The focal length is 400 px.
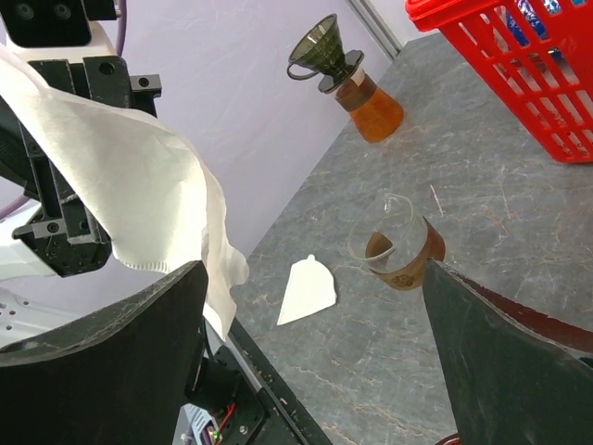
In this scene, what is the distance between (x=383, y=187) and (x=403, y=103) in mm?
214

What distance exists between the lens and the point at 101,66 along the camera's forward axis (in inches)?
9.28

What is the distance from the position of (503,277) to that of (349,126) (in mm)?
543

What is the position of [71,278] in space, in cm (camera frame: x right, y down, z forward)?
(-41.0, 10.3, 75.0)

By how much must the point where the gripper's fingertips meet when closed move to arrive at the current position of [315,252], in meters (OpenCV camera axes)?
(0.026, 0.032, 0.509)

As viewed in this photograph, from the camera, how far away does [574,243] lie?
1.158 ft

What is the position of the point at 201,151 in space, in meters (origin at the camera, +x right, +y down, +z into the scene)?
(-0.187, -0.141, 0.804)

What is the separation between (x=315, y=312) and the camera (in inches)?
22.26

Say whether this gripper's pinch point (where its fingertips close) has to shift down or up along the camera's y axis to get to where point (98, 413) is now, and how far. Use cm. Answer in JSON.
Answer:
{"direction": "down", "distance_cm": 1.9}

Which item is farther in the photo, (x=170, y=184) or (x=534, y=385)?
(x=170, y=184)

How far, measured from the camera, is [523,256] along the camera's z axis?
38.2cm

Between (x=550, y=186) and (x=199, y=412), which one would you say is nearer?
(x=550, y=186)

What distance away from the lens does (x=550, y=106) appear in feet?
1.13

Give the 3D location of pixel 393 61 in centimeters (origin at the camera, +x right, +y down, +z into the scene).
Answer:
(23.7, -39.2, 95.7)

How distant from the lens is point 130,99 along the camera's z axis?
9.35 inches

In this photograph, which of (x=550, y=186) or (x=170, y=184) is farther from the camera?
(x=550, y=186)

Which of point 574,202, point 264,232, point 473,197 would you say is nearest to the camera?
point 574,202

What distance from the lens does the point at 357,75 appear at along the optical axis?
2.156 feet

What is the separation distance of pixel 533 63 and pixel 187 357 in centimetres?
33.6

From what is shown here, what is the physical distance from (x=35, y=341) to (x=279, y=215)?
2.487 ft

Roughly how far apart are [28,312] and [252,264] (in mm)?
386

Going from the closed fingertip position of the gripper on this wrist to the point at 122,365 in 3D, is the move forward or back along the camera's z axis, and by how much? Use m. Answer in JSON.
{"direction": "back", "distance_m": 0.062}

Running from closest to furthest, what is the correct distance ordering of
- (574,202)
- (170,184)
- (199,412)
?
(170,184)
(574,202)
(199,412)

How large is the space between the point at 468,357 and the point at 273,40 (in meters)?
0.83

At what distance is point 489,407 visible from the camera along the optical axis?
89 millimetres

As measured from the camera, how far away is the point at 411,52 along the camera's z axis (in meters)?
0.85

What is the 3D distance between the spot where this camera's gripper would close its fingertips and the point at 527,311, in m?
0.07
